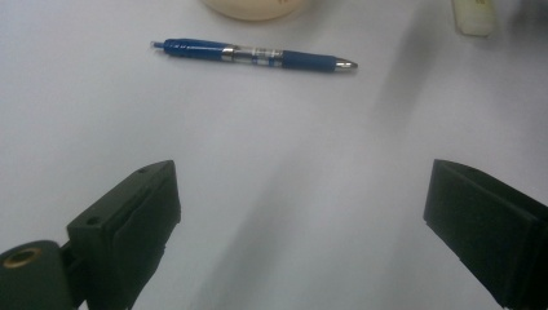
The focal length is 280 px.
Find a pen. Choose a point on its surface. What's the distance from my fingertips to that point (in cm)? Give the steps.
Where the fingertips would meet: at (298, 173), depth: about 11.4 cm
Pen: at (184, 48), depth: about 20.1 cm
Forward = object depth - fingertip depth = 20.1 - 11.4 = 8.7 cm
Right of the fingertips: about -7.4 cm
Down from the fingertips: about -8.4 cm
Straight-line distance = sqrt(forward^2 + right^2 + down^2) = sqrt(8.7^2 + (-7.4)^2 + (-8.4)^2) = 14.2 cm
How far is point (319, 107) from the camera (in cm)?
19.4
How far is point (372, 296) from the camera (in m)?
0.148
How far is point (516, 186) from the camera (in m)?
0.175
